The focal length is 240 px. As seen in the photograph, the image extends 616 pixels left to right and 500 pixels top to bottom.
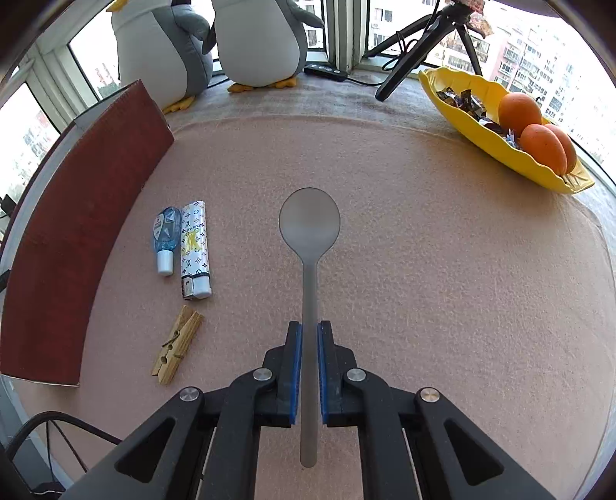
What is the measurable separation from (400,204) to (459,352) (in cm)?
12.0

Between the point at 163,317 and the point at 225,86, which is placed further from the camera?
the point at 225,86

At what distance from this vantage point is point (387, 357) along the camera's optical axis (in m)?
0.134

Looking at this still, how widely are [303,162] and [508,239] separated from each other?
0.199 meters

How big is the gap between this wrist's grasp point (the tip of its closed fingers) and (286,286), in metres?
0.039

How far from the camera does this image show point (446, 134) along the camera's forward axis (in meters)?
0.210

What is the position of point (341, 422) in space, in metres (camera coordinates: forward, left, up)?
(0.063, -0.010, -0.049)

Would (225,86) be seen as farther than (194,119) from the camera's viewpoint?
Yes

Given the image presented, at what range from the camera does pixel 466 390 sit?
0.119 metres

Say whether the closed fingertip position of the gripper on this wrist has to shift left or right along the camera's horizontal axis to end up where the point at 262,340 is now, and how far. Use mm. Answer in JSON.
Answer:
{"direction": "left", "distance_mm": 31}

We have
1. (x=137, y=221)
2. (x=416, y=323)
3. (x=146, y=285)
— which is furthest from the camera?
(x=137, y=221)

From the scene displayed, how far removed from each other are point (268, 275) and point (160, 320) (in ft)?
0.302

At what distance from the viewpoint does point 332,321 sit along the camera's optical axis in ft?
0.477

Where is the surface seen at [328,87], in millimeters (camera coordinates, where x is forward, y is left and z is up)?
(257, -26, 247)

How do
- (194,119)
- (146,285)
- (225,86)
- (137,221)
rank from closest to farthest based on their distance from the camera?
(146,285)
(137,221)
(194,119)
(225,86)

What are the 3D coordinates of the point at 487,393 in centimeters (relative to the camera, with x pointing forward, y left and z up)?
(11.5, -12.7, -9.0)

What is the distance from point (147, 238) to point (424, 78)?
0.319 meters

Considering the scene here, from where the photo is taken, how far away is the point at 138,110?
0.157 meters

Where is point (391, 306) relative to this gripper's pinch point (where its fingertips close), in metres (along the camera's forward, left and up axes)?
(0.017, -0.052, 0.011)

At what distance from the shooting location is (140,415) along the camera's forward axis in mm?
123

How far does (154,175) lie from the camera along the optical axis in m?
0.212

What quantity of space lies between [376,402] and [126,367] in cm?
19.0

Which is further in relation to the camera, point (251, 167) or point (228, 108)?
point (228, 108)

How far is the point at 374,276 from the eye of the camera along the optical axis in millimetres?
154

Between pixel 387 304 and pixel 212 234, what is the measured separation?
5.47 inches

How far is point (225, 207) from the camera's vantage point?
0.184 metres

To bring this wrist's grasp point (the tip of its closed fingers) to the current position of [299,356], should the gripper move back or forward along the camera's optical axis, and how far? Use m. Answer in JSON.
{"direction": "back", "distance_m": 0.039}
